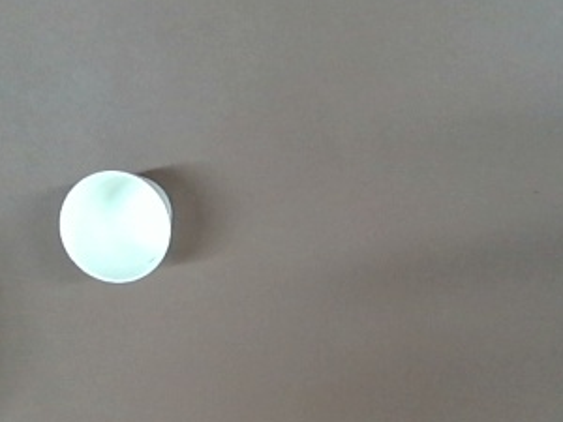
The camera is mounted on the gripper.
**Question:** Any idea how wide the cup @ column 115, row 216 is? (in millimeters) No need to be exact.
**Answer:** Approximately 77 millimeters.

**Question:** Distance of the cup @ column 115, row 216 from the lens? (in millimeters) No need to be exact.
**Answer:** Approximately 508 millimeters.

